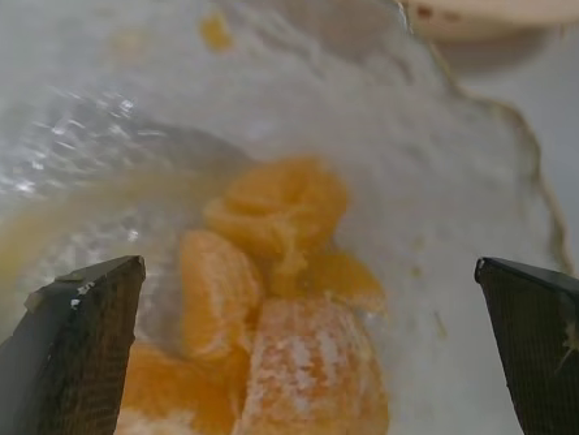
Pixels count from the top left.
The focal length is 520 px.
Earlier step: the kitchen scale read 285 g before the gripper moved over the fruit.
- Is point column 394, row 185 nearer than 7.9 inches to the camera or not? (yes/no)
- yes
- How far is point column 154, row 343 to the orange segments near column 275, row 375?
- 1.3 inches
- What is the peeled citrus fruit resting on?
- The fruit is on a clear, glassy dish with a wavy gold-coloured rim.
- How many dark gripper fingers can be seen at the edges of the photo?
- There are two dark gripper fingers in view.
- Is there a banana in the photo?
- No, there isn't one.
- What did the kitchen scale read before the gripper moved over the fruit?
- 285 g
